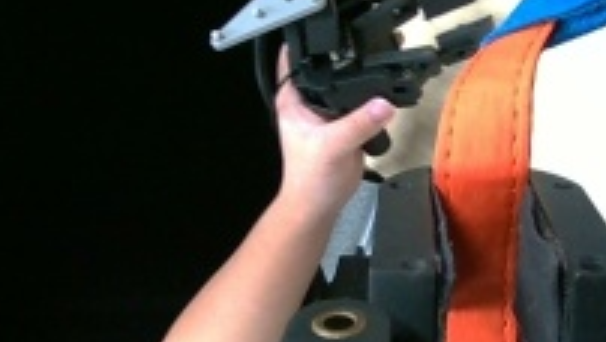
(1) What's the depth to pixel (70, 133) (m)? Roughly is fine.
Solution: 1.3 m or so.
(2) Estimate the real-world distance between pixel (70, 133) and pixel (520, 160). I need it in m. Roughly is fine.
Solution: Around 1.3 m, point to point.
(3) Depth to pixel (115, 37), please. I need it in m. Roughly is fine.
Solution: 1.2 m from the camera.
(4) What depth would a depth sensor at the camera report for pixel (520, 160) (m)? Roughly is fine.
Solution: The depth is 0.1 m.
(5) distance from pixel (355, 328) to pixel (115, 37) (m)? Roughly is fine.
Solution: It's about 1.2 m.
